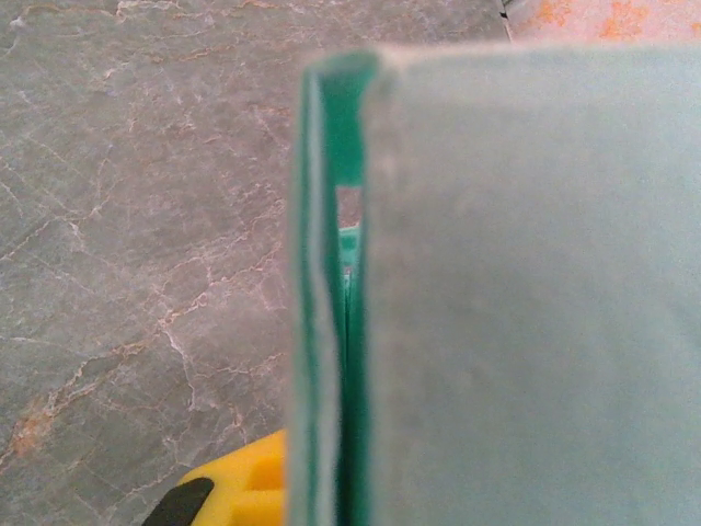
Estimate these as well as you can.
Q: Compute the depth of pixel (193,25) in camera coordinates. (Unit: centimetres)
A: 25.0 centimetres
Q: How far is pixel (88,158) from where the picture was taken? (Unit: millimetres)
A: 199 millimetres
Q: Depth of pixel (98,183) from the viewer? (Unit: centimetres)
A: 19.9 centimetres
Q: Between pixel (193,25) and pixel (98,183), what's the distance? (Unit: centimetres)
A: 11.7 centimetres
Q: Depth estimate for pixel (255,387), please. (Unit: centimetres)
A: 22.6 centimetres
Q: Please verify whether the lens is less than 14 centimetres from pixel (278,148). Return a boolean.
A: false
